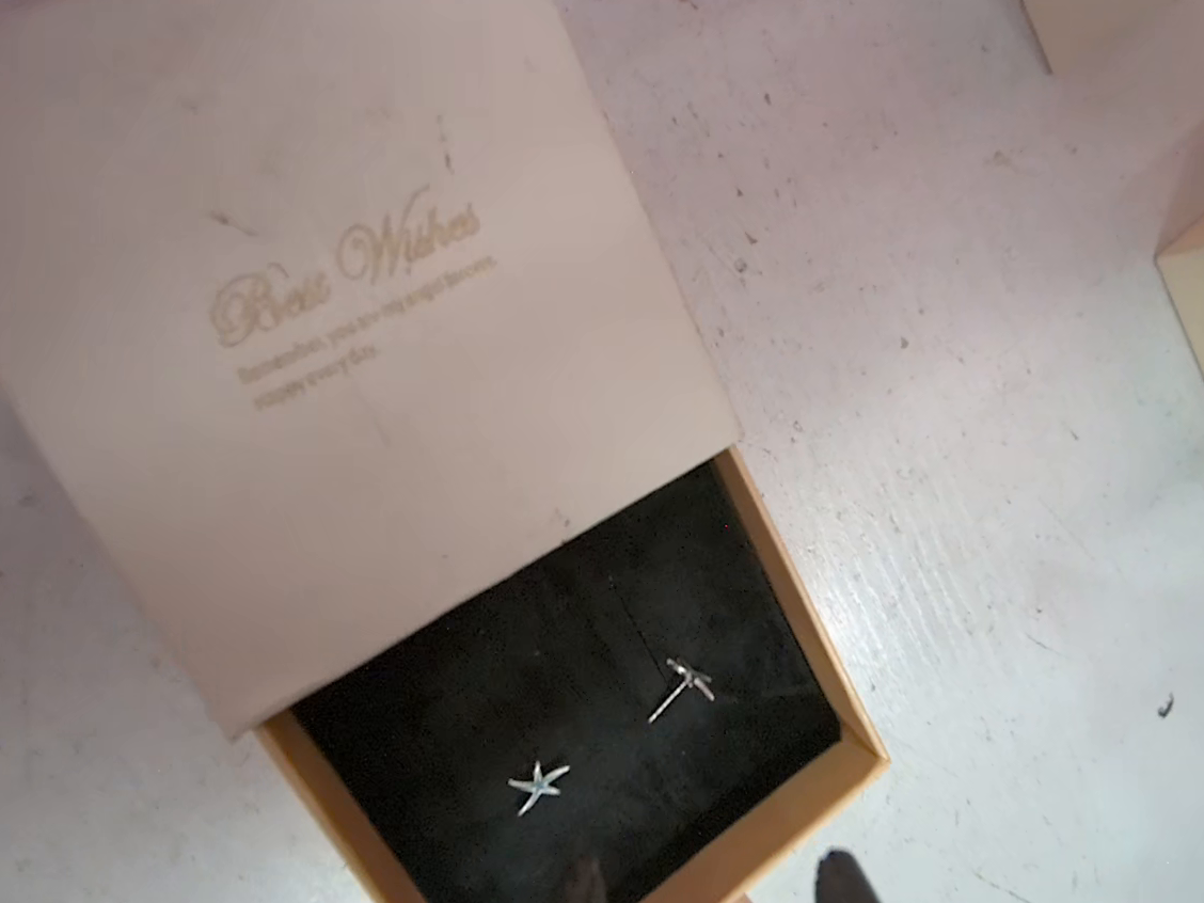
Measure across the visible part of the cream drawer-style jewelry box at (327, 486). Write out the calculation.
Physical size ≈ 9.0 cm
Edge pixels: (125, 578), (691, 323)
Size in the image = √((691 - 125)² + (578 - 323)²) = 621 px
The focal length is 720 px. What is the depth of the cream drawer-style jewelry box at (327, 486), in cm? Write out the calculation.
Distance from the camera = focal length × physical size / size in the image = 720 × 9.0 / 621 = 10.4 cm
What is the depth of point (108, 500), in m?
0.098
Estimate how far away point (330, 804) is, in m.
0.121
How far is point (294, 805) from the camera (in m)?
0.139
